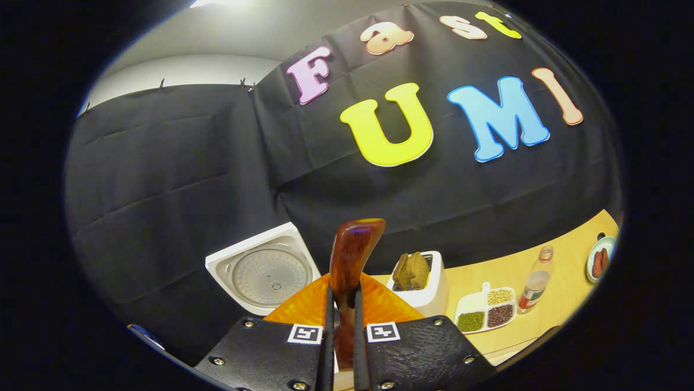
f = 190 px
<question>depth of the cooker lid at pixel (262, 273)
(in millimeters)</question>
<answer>Around 371 millimeters.</answer>
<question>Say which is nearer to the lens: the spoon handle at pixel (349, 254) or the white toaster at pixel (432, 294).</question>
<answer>I'd say the spoon handle.</answer>
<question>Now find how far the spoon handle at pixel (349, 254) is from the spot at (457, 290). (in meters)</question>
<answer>Approximately 0.559 meters.</answer>
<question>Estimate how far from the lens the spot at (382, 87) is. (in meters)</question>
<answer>Looks like 0.622 meters.</answer>
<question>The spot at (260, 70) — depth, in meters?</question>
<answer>The spot at (260, 70) sits about 1.758 meters away.</answer>
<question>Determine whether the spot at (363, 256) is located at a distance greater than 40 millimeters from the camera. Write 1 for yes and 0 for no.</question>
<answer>1</answer>
